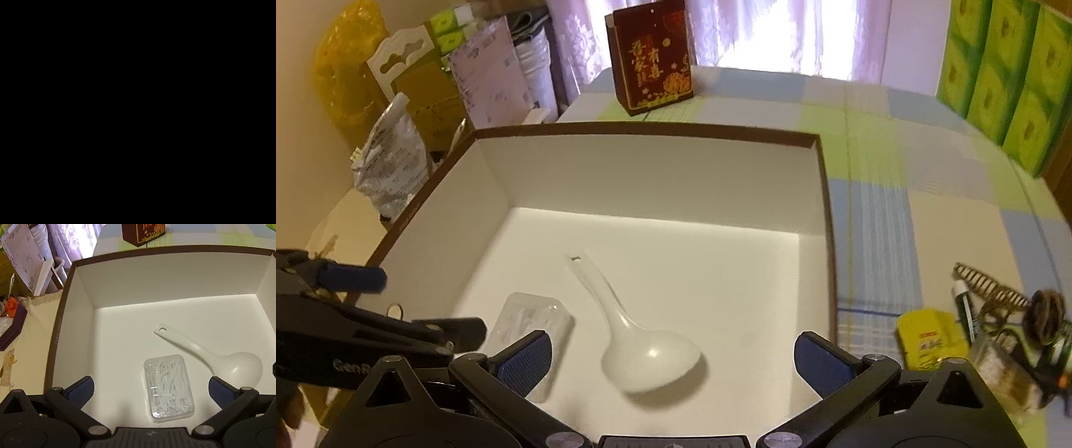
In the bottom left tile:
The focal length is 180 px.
<question>Is the white rice spoon at pixel (218, 357) more in the foreground than the spot at (21, 250)? Yes or no?</question>
<answer>yes</answer>
<question>distance camera the spot at (224, 321)
Answer in millimeters. Number only.</question>
<answer>298</answer>
<question>What distance is the white-lined box at pixel (76, 305) from the camera at in millimeters? Number only.</question>
<answer>254</answer>
